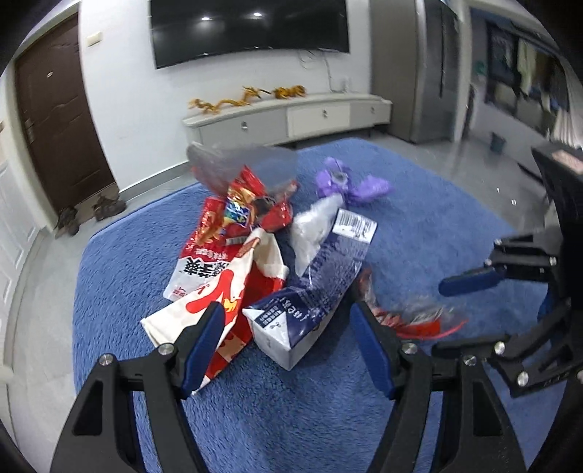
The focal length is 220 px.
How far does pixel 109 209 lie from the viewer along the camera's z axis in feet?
3.755

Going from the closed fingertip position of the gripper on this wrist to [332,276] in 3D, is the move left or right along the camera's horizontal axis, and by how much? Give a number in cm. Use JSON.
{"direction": "right", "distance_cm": 3.0}

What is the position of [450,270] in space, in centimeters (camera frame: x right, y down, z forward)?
(17.4, 2.7, 19.4)

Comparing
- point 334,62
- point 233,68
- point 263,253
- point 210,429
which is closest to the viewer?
point 210,429

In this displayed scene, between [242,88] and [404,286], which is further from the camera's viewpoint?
[242,88]

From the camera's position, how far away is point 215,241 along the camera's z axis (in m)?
0.223

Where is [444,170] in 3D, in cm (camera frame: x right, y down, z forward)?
(121.5, -58.5, 136.8)

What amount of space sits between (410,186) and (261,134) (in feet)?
4.014

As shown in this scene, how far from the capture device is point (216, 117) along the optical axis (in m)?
1.081

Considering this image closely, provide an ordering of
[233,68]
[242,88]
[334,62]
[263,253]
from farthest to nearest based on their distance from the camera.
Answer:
[334,62] > [242,88] > [233,68] > [263,253]

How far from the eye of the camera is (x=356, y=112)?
5.113 ft

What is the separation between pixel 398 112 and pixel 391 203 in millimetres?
2055

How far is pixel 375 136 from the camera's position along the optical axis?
6.000ft

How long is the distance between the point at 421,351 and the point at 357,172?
326 millimetres

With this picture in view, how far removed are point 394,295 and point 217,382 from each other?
163 mm

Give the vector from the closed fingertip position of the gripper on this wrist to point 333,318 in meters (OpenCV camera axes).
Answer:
(0.037, 0.024, 0.041)

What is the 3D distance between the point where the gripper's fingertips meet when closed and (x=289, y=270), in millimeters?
79

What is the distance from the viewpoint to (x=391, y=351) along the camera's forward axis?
0.073 meters

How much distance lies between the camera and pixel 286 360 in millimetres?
127

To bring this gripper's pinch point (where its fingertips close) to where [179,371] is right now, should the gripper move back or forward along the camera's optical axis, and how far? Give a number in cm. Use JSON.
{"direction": "back", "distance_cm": 6.7}

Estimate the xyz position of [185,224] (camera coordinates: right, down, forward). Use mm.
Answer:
(-132, -27, 265)

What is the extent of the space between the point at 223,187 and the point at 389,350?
19.9 cm

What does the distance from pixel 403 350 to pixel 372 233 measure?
117mm

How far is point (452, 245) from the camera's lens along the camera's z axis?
0.219m

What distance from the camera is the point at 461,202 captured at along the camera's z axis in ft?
0.927

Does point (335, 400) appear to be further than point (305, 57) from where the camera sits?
No

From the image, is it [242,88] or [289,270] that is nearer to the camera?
[289,270]
